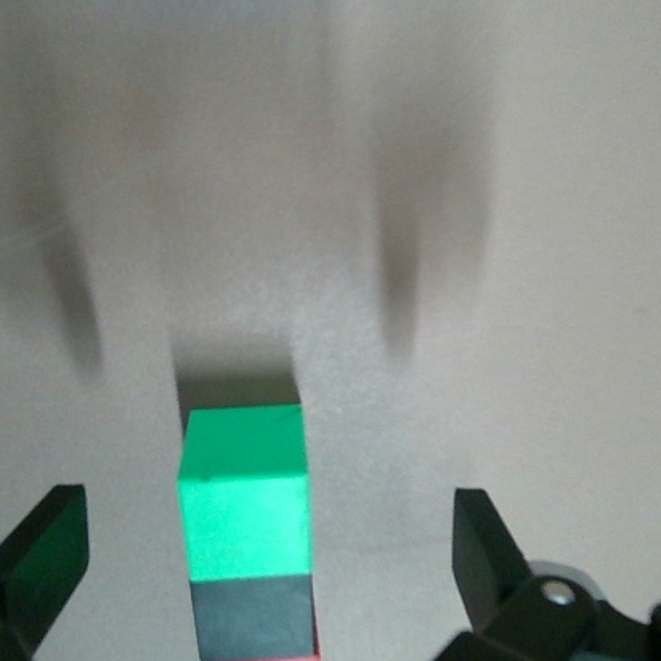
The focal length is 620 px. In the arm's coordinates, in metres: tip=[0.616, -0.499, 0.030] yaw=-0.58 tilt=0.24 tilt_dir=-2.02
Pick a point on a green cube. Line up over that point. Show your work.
Green cube: pixel (244, 478)
Going straight down, the gripper lands at: (272, 527)
Offset right in the picture ≈ -0.006 m
Offset up in the picture ≈ 0.019 m
Picture right, in the arm's axes = (cos(yaw), sin(yaw)) = (cos(-0.58), sin(-0.58)) = (0.836, -0.548)
Picture up, in the arm's axes = (-sin(yaw), cos(yaw)) = (0.548, 0.836)
Move = offset right × picture right + offset up × picture up = -0.006 × (0.836, -0.548) + 0.019 × (0.548, 0.836) = (0.005, 0.019) m
New position = tip + move = (0.616, -0.499) + (0.005, 0.019) = (0.621, -0.480) m
Distance to move = √(0.005² + 0.019²) = 0.01965 m
Lined up before moving (within 0.02 m)? 0.01965 < 0.02, so yes
